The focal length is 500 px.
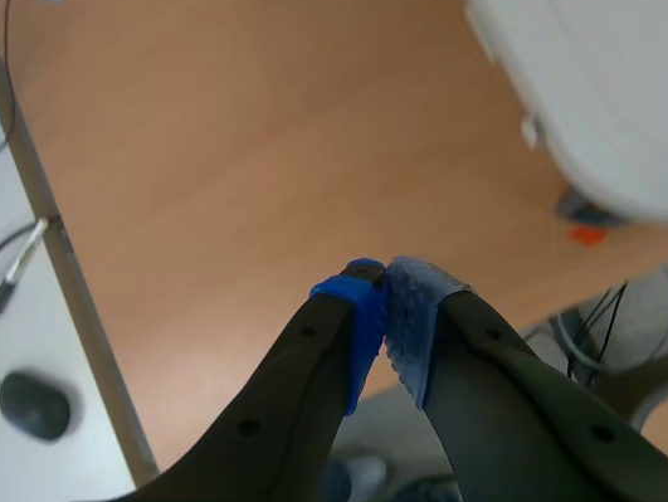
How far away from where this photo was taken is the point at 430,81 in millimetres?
466

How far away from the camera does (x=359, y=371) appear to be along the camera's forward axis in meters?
0.116

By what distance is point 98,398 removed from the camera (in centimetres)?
54.4

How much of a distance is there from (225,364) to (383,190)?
0.781ft

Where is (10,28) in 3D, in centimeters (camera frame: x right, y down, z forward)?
(-40.2, -27.7, 62.0)

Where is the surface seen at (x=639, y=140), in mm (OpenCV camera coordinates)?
(125, -45, 200)

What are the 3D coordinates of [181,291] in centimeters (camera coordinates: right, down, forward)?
(-16.2, 4.3, 52.8)

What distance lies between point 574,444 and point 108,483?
0.594m

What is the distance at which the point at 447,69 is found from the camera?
46.3 cm

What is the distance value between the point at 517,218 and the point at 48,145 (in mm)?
538

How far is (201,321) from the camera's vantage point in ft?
1.704

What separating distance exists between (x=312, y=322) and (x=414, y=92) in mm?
415

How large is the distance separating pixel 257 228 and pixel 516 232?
0.819 feet

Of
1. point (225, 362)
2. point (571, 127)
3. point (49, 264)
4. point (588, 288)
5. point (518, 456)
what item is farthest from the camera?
point (49, 264)

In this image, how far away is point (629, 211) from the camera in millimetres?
204

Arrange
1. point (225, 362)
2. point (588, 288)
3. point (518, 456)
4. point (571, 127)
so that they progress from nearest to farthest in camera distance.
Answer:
point (518, 456)
point (571, 127)
point (588, 288)
point (225, 362)

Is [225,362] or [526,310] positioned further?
[225,362]

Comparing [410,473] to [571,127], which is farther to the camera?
[410,473]

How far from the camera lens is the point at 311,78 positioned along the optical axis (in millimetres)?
497

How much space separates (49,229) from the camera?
582 mm

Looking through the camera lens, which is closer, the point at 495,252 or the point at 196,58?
the point at 495,252

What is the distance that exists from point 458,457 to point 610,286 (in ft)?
1.277

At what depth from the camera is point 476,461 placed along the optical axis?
0.292 feet
